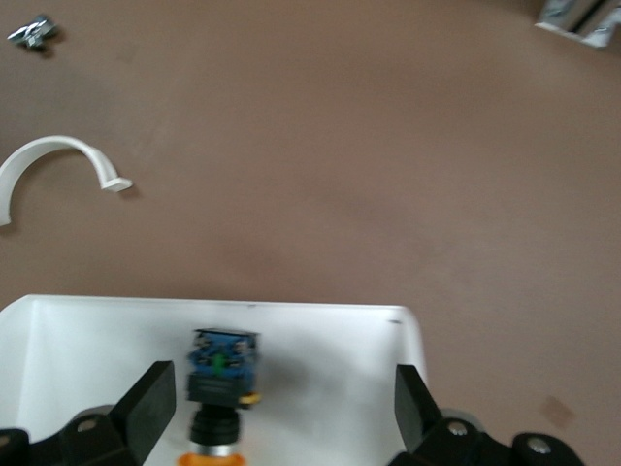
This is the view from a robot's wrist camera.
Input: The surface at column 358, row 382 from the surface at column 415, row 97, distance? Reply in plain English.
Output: My estimate is 36.8 cm.
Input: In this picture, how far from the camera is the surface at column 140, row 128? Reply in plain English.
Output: The depth is 49.8 cm.
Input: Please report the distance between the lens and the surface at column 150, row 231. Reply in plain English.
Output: 47.8 cm.
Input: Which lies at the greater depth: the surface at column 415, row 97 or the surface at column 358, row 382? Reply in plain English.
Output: The surface at column 415, row 97 is deeper.
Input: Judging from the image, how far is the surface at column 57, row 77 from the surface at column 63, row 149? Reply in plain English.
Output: It's about 10.7 cm.
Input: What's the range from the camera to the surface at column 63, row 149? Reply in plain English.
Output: About 50.4 cm from the camera.
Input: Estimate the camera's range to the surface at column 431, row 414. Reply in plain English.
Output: I'd estimate 11.4 cm.
